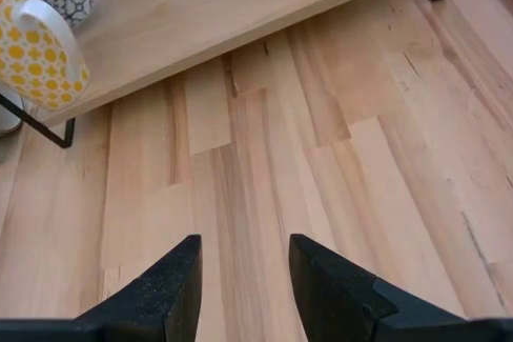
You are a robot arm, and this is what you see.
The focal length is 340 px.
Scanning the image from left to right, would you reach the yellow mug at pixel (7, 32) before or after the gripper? before
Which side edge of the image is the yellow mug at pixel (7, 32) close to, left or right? left
